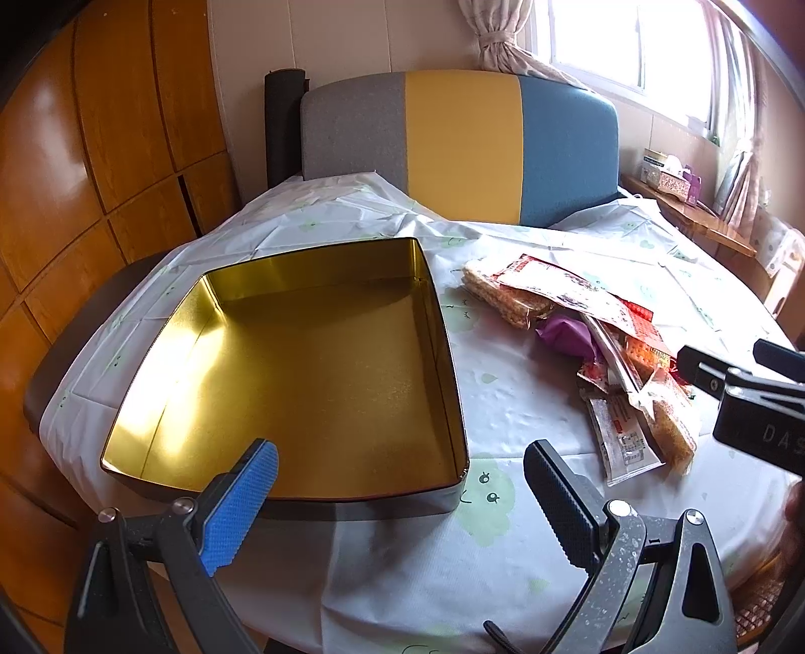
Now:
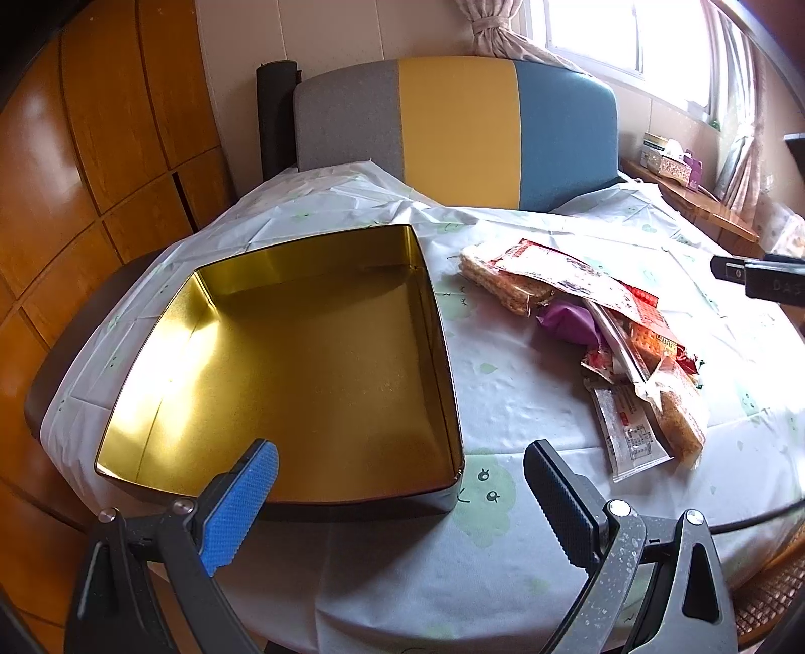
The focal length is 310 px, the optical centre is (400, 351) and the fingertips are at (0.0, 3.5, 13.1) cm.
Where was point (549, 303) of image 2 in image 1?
[548, 316]
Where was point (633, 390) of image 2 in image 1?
[626, 400]
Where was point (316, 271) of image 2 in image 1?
[323, 281]
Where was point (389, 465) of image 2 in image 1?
[393, 466]
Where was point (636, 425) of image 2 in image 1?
[630, 432]
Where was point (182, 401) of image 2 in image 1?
[188, 402]
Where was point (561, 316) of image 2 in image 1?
[559, 329]
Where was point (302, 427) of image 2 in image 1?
[309, 430]
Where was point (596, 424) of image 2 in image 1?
[591, 431]
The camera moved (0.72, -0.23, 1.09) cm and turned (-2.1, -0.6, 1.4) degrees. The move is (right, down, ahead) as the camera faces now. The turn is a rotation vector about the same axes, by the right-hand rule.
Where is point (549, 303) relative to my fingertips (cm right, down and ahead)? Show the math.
In image 1: (548, 316)
Lens distortion: small
Corrected for the turn = (548, 316) rotated by (2.1, 0.6, -1.4) degrees = (552, 301)
Disparity in x = 552 - 549 = 3 px, too small to triangulate
Depth by eye ≈ 26.3 cm
Right of the camera ≈ 14.0 cm
Down from the camera ≈ -4.5 cm
Offset = (right, down, depth) - fingertips = (14.0, -4.5, 26.3) - (0.0, 3.5, 13.1) = (14.0, -8.0, 13.2) cm
Would the fingertips close on that exact spot? no
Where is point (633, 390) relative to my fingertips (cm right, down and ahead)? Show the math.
In image 1: (626, 400)
Lens distortion: too large to triangulate
Depth by eye ≈ 19.2 cm
Right of the camera ≈ 18.4 cm
Down from the camera ≈ 3.1 cm
Offset = (right, down, depth) - fingertips = (18.4, 3.1, 19.2) - (0.0, 3.5, 13.1) = (18.4, -0.4, 6.1) cm
Would the fingertips close on that exact spot? no
